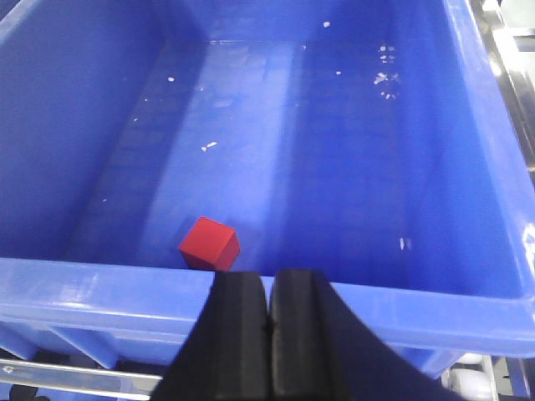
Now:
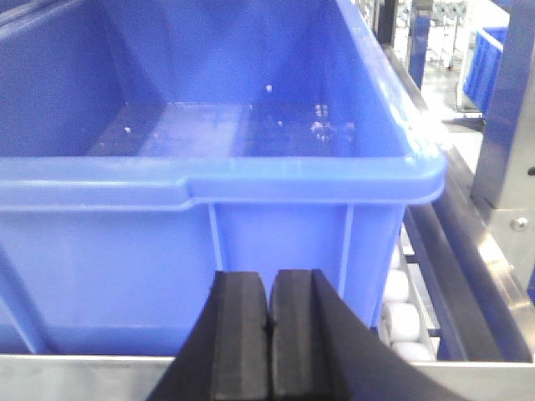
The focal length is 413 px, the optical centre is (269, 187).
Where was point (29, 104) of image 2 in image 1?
[70, 82]
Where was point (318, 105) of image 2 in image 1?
[383, 47]
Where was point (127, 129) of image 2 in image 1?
[171, 79]
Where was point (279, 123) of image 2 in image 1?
[337, 73]
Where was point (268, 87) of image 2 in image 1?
[326, 23]
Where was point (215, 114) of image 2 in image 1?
[264, 59]
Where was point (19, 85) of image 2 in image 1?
[57, 65]
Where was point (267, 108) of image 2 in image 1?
[324, 49]
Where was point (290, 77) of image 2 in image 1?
[353, 12]
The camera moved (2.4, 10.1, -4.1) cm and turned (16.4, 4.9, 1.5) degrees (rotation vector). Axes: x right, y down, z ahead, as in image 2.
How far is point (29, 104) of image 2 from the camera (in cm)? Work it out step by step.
Match in image 1: (70, 82)
Lens distortion: small
With the camera's turn undone = (70, 82) rotated by (-16.4, -4.9, -1.5) degrees = (30, 206)
Shift in y = 206 - 104 = 102 px
Pixels from centre = 206 - 187 = 19 px
Depth = (focal length * move down - pixels from centre * move ahead) / shift = (413 * 10.1 - 19 * (-4.1)) / 102 = (4171.3 - (-77.9)) / 102 = 4249.2 / 102 = 41.7 cm
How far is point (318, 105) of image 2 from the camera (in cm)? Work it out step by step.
Match in image 1: (383, 47)
Lens distortion: small
With the camera's turn undone = (383, 47) rotated by (-16.4, -4.9, -1.5) degrees = (339, 169)
Shift in y = 169 - 105 = 64 px
Pixels from centre = 169 - 187 = -18 px
Depth = (focal length * move down - pixels from centre * move ahead) / shift = (413 * 10.1 - (-18) * (-4.1)) / 64 = (4171.3 - 73.8) / 64 = 4097.5 / 64 = 64.0 cm
